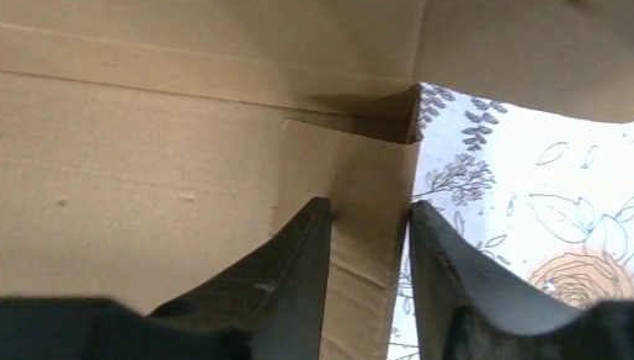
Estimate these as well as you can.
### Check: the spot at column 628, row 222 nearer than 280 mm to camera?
yes

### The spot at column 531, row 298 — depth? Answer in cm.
approximately 7.8 cm

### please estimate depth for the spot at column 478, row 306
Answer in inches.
approximately 3.0 in

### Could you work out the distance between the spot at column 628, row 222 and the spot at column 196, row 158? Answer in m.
approximately 0.157 m

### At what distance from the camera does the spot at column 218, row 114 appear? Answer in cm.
approximately 19.6 cm

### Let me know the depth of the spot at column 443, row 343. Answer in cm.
approximately 7.9 cm

